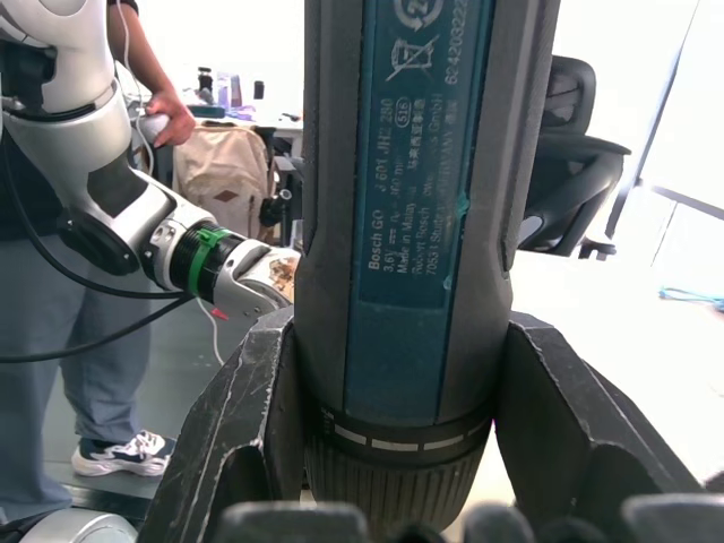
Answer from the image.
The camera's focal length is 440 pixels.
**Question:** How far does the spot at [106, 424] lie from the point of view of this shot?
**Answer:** Around 973 mm.

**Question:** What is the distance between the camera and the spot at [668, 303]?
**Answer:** Around 598 mm.

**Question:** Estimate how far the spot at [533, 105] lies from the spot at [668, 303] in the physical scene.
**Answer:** Around 663 mm.

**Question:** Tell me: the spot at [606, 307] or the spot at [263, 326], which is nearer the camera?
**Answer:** The spot at [263, 326].

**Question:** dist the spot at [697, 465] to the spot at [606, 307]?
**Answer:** Around 273 mm.

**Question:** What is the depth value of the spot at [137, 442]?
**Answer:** Around 1017 mm.

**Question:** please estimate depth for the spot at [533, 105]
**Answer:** Around 61 mm.

